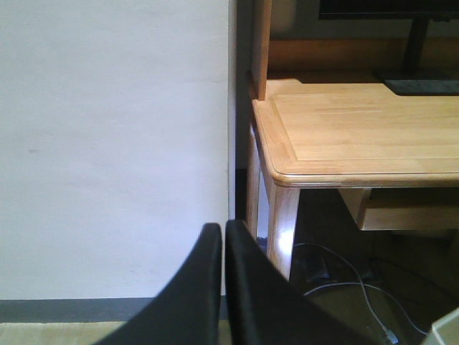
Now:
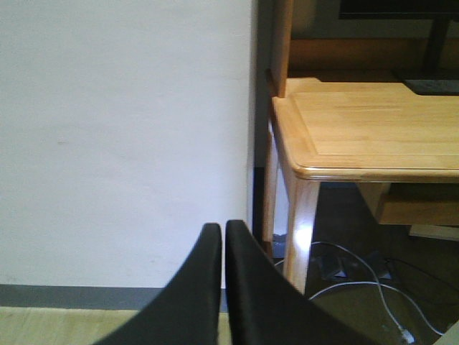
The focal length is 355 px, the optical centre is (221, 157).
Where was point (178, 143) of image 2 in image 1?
[156, 148]
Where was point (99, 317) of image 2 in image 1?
[78, 329]
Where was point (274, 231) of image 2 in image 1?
[257, 235]
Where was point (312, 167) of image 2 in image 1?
[291, 174]
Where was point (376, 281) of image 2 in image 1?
[360, 281]
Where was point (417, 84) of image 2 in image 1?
[398, 84]
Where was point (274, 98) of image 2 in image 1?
[254, 101]
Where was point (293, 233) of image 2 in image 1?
[275, 241]
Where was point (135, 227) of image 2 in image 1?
[113, 236]
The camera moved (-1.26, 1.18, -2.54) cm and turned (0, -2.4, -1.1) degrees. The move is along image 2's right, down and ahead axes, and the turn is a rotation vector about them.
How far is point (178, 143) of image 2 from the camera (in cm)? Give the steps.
In image 1: (156, 148)
Lens distortion: small
Without the rotation = (156, 148) rotated by (0, 2.4, 1.1) degrees = (171, 147)
Parallax in x = 171 - 178 = -7 px, too small to triangulate
Depth by eye ≈ 84.4 cm
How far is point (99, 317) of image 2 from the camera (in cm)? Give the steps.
In image 1: (78, 329)
Lens distortion: small
Without the rotation = (78, 329) rotated by (0, 2.4, 1.1) degrees = (92, 324)
Parallax in x = 92 - 99 = -7 px, too small to triangulate
Depth by eye ≈ 112.7 cm
